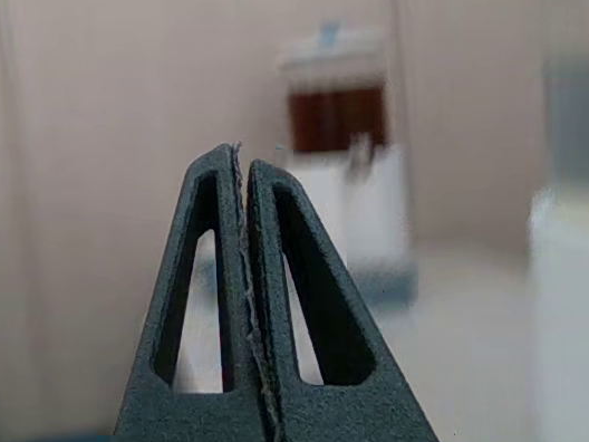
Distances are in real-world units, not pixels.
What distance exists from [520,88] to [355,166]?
1.803 ft

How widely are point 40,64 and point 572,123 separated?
3.482 ft

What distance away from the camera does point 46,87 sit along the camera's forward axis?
137.6 centimetres

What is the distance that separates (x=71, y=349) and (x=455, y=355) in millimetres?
819

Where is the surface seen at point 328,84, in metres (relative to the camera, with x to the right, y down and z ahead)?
(0.057, -0.248, 1.351)

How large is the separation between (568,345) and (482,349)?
1.359 feet

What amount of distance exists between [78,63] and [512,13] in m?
0.92

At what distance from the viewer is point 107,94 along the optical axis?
4.645 ft

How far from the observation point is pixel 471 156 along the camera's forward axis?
166.1 centimetres

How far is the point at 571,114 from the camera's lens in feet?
1.98

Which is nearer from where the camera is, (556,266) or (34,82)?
(556,266)

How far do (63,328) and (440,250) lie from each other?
80.3 centimetres

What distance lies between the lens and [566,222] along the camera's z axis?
0.62 metres

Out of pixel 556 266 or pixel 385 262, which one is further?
pixel 385 262

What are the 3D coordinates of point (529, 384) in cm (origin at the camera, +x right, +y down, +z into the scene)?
(26.9, 19.1, 92.3)

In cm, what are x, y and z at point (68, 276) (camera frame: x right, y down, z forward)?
(-46.2, 11.4, 145.4)

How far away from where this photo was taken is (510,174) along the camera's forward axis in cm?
169.5

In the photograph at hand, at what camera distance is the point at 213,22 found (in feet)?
4.77

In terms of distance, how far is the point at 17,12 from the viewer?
52.52 inches

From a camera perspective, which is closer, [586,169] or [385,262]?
[586,169]

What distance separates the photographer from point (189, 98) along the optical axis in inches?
57.71
